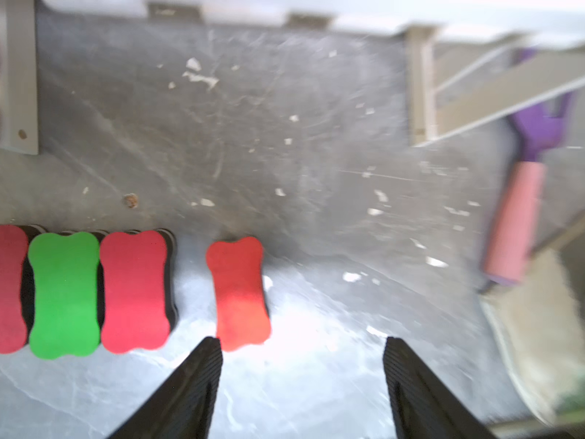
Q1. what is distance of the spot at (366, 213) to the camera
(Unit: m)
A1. 0.203

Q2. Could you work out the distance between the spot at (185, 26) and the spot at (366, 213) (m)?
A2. 0.193

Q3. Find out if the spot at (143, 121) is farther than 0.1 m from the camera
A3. yes

